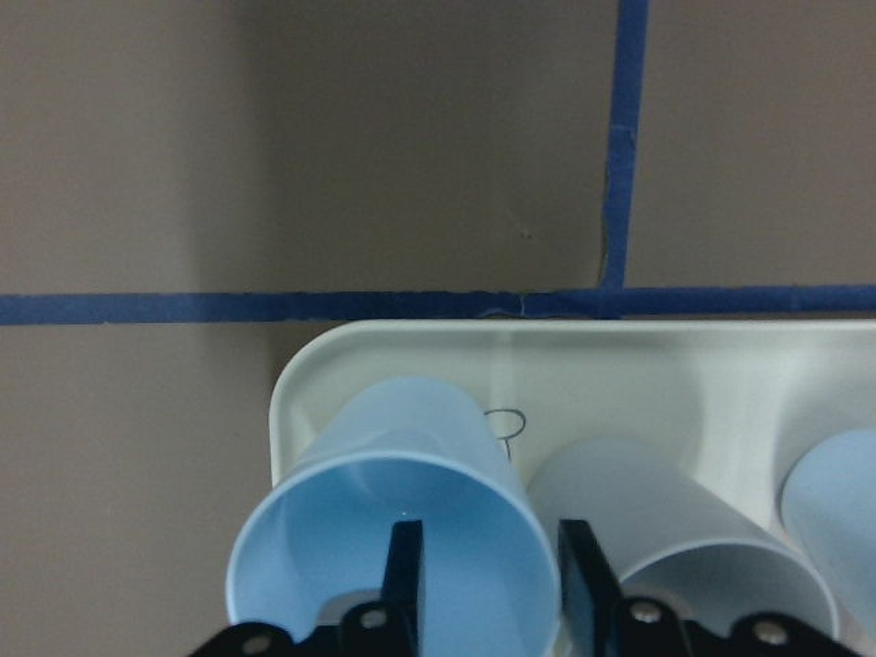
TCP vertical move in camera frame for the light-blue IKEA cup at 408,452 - up
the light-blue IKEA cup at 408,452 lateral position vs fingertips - 0.8 inches to the left
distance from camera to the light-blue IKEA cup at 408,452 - 5.8 inches
